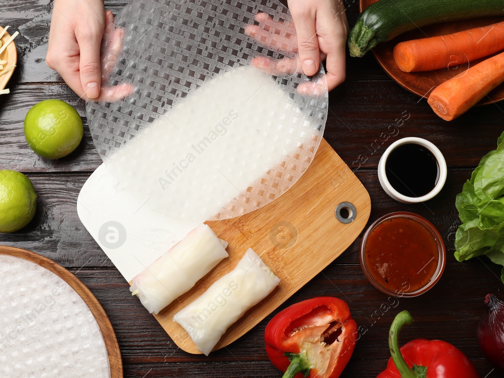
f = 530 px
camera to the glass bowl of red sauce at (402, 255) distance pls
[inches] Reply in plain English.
The camera is 18.5 in from the glass bowl of red sauce at (402, 255).
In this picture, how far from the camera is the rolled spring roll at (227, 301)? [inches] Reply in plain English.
Somewhere near 17.9 in.
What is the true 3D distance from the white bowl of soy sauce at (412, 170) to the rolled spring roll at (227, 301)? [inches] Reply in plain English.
Straight line: 8.1 in.
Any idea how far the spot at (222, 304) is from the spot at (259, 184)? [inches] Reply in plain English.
Close to 4.3 in.
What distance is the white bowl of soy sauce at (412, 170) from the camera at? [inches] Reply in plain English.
Estimated at 18.9 in.
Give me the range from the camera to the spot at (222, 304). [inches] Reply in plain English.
It's 18.0 in away.
